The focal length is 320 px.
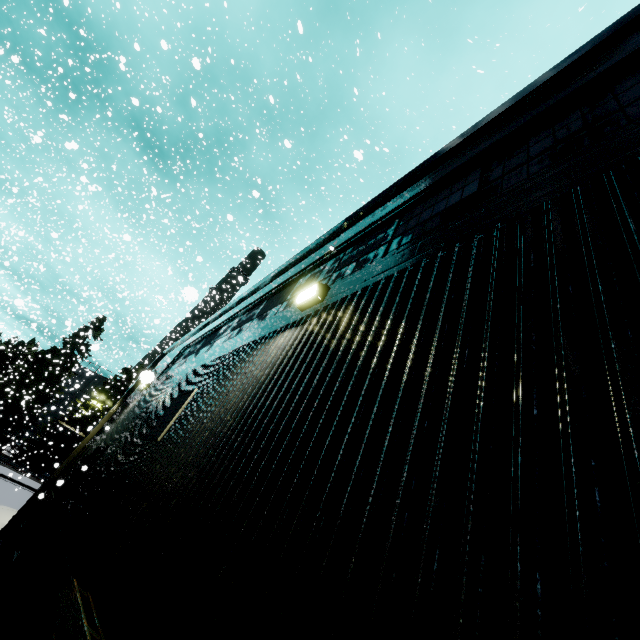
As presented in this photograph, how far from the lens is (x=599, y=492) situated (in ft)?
3.25

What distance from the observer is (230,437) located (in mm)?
3236

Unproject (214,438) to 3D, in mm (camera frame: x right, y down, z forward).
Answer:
(-1160, 1303, 3520)

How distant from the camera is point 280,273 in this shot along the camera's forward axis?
7742 millimetres

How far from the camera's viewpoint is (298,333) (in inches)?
156

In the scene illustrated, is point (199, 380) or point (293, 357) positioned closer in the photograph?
point (293, 357)

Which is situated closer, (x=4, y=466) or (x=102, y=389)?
(x=4, y=466)

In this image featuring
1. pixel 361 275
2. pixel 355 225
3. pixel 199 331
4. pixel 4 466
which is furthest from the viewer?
pixel 4 466

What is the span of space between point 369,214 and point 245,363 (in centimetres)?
333

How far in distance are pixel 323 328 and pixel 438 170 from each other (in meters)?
2.99

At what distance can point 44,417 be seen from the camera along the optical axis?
4369 cm

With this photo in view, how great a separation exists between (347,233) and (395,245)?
6.24 ft

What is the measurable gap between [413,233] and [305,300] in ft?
5.32

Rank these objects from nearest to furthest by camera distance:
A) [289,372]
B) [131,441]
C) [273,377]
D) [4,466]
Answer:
[289,372] < [273,377] < [131,441] < [4,466]

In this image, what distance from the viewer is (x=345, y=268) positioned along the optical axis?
4988 millimetres

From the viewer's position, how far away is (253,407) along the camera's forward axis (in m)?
3.35

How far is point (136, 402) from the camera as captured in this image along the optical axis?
10.4 meters

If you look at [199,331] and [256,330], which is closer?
[256,330]

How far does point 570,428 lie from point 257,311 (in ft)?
22.4

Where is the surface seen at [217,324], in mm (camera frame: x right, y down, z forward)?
(-3111, 137, 9711)

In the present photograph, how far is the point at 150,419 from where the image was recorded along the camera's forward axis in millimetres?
6801

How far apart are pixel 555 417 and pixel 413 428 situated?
2.10ft

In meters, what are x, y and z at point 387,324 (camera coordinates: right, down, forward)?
(0.55, 0.04, 2.60)
